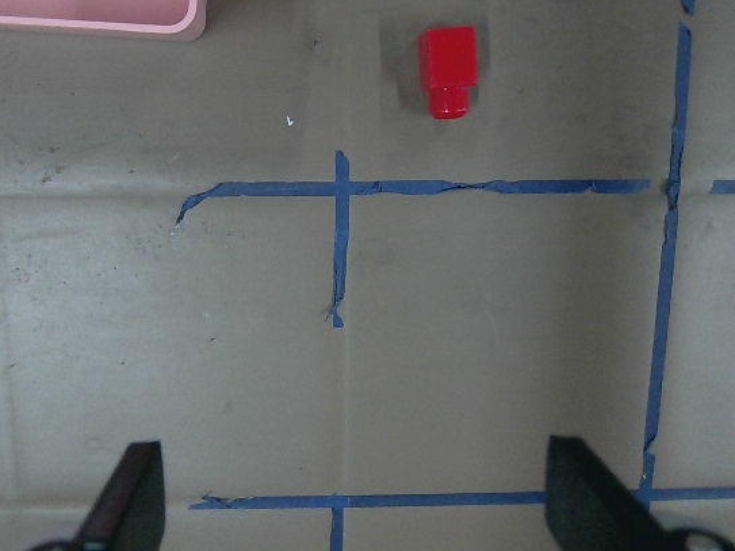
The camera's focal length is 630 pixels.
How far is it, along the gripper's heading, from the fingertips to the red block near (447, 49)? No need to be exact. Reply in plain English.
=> The forward offset of the red block near (447, 49) from the gripper's fingertips along the gripper's axis is 26 cm.
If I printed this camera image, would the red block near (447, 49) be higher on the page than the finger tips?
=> Yes.
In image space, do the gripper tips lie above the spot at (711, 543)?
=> Yes.
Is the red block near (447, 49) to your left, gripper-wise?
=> no
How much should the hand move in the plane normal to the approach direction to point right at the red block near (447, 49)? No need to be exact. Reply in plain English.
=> The in-plane displacement from the gripper axis to the red block near (447, 49) amounts to 8 cm right and 15 cm up.
